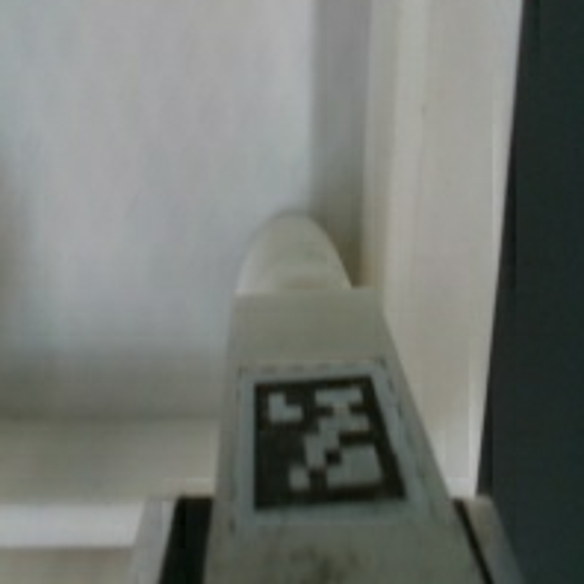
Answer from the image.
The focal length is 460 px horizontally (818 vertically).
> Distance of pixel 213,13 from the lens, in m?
0.120 m
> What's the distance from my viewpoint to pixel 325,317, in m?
0.091 m
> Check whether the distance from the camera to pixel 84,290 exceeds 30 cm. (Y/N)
N
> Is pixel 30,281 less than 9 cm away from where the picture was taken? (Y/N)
N
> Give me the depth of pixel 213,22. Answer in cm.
12.0 cm
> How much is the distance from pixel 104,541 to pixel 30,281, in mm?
45 mm
